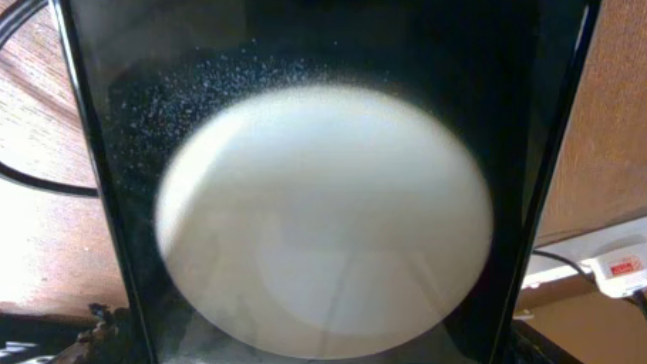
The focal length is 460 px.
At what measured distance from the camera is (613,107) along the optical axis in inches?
9.67

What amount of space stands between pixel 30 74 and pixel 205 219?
0.414ft

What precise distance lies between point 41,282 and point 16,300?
42 mm

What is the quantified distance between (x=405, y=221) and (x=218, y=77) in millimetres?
36

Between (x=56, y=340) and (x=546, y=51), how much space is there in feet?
1.484

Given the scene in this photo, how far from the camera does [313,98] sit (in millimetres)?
64

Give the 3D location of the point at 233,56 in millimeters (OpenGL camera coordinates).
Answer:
(-12, 17, -62)

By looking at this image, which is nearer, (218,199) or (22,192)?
(218,199)

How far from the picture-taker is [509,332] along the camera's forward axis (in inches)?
3.39

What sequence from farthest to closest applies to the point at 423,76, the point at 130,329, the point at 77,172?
the point at 77,172 > the point at 130,329 > the point at 423,76

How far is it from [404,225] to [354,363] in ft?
0.109

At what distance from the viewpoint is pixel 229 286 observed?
0.080 metres

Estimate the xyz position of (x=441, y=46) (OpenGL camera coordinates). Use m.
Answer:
(0.016, 0.018, -0.060)

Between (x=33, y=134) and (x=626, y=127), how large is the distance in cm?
30.7

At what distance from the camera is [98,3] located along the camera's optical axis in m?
0.058

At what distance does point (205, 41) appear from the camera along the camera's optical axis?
61mm

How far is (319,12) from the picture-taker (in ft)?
0.192

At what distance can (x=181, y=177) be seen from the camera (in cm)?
7.0

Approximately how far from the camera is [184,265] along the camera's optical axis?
0.256 feet

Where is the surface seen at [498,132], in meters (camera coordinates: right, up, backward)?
(0.025, 0.007, -0.066)

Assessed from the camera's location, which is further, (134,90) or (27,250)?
(27,250)

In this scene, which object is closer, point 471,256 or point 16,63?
point 471,256

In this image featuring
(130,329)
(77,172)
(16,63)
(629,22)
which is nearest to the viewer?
(130,329)
